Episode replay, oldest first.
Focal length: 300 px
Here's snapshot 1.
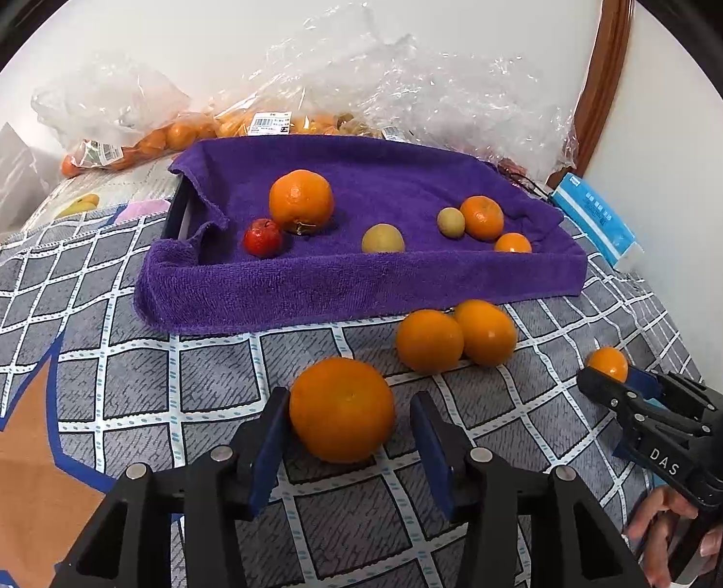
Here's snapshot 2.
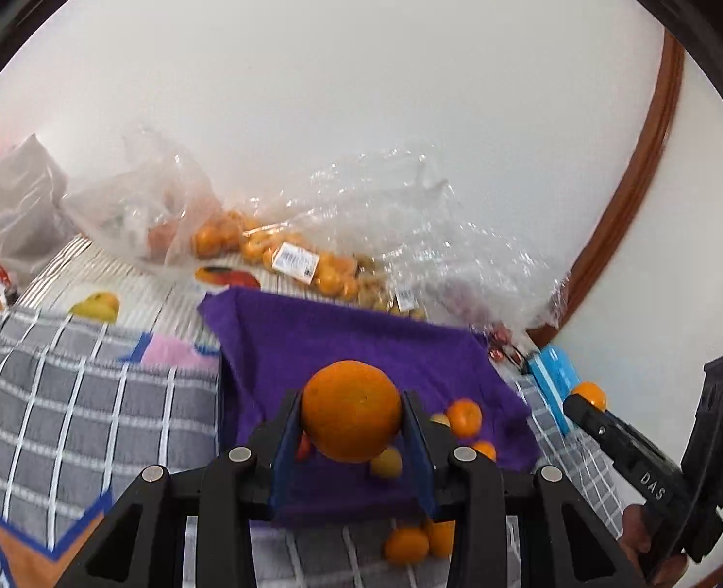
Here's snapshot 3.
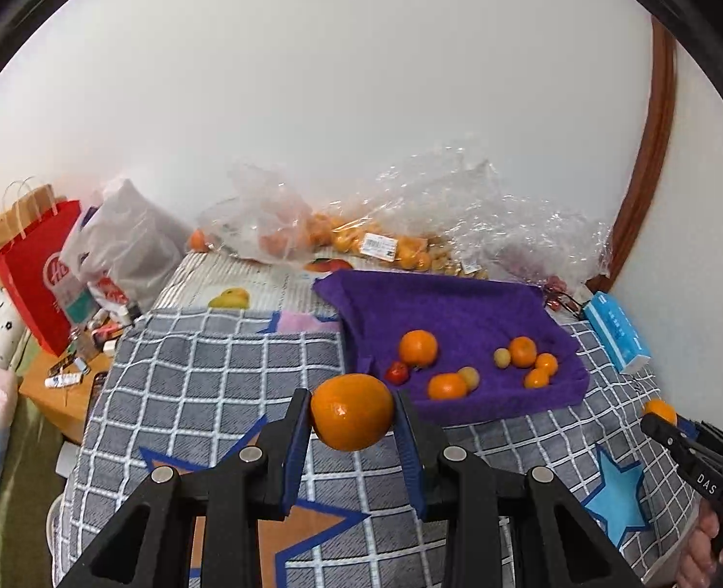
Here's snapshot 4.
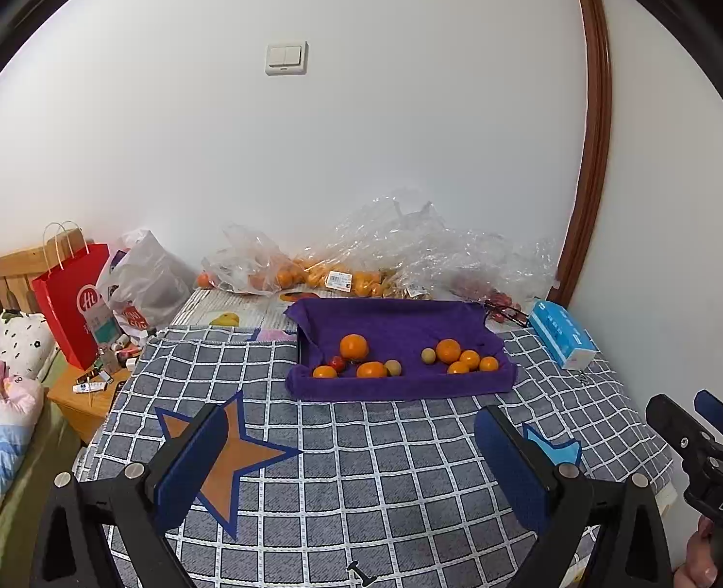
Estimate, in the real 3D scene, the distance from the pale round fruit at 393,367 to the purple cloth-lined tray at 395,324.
I get 140 mm.
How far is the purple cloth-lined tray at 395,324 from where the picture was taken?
About 546 mm.
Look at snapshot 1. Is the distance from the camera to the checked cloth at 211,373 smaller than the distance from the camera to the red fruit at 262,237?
yes
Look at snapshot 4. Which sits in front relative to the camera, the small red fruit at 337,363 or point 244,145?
The small red fruit at 337,363 is the nearer one.
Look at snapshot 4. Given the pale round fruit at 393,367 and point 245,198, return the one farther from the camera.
Looks like point 245,198.
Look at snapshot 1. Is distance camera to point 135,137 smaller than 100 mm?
no
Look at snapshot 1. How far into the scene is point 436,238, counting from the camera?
Point 436,238 sits about 228 mm away.
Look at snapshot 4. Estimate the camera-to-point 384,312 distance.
Looks like 561 mm.
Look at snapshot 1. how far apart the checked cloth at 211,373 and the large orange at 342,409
Somewhere around 65 mm.
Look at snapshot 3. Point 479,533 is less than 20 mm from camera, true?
no
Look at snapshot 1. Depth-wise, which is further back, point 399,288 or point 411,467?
Point 399,288, I'd say.
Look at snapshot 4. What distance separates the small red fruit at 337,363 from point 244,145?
Just about 511 mm.
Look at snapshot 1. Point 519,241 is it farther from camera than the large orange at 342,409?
yes
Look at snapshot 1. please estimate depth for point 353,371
Looks like 106 mm.
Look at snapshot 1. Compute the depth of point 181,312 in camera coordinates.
The camera is 119 mm from point 181,312.
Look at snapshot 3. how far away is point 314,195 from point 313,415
479 mm or so.
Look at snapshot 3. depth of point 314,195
Estimated at 518 mm.
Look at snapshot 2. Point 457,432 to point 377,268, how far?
It's about 245 mm.
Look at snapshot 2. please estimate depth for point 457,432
I'd estimate 269 mm.
